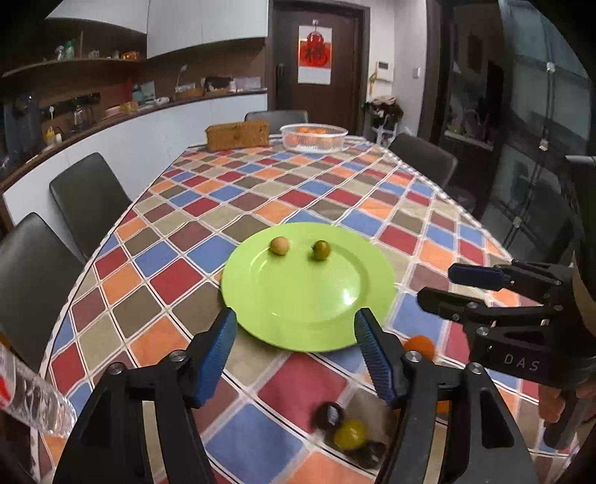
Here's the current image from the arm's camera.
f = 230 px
how far is it the green plate at (298,309) to the yellow-green fruit at (349,433)
I need it in cm. Roughly is fine. Use a full sentence.
Answer:
The distance separating the green plate at (298,309) and the yellow-green fruit at (349,433) is roughly 15 cm.
how far is it the spot at pixel (141,85) to the spot at pixel (255,298)
I need it in cm. Roughly is fine. Use a full sentence.
Answer:
The distance separating the spot at pixel (141,85) and the spot at pixel (255,298) is roughly 242 cm.
how far is it the spot at pixel (357,140) to the spot at pixel (230,326)
I need it in cm. Roughly is fine. Use a full sentence.
Answer:
The distance separating the spot at pixel (357,140) and the spot at pixel (230,326) is roughly 112 cm.
how far is it the spot at pixel (199,301) to the spot at pixel (303,324)
I need it in cm. Roughly is fine. Use a full sentence.
Answer:
The distance separating the spot at pixel (199,301) and the spot at pixel (303,324) is roughly 13 cm.
What's the depth to the spot at pixel (268,308)? I need it in cm. Roughly is fine. Use a full sentence.
Answer:
The picture puts the spot at pixel (268,308) at a depth of 26 cm.
I need to know which is nearer the camera, the spot at pixel (357,140) or the green plate at (298,309). Use a full sentence.
Answer:
Looking at the spot at pixel (357,140) and the green plate at (298,309), the camera sits closer to the green plate at (298,309).
